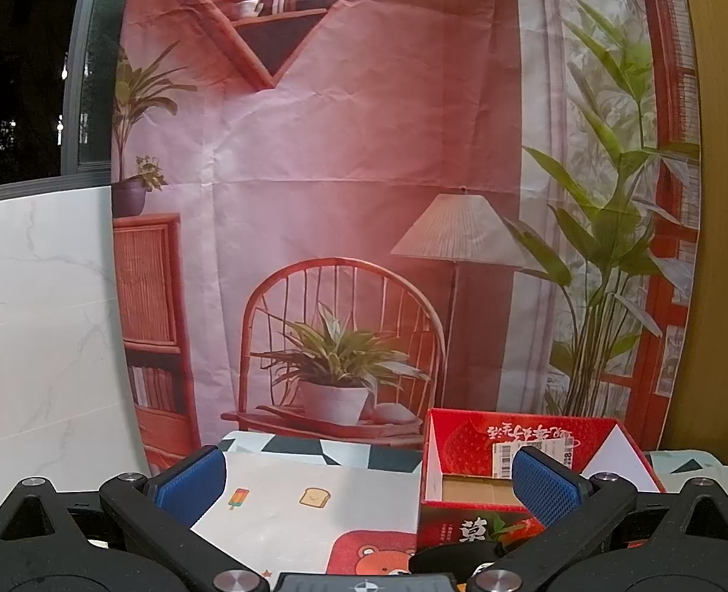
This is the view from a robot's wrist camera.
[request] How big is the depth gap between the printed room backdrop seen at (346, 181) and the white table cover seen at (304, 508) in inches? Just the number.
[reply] 8.0
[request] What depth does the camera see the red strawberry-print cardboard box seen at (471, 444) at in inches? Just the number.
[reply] 23.6
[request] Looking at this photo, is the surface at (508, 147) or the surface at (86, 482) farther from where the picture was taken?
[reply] surface at (86, 482)
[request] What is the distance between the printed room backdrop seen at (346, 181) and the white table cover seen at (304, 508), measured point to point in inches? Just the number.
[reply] 21.0
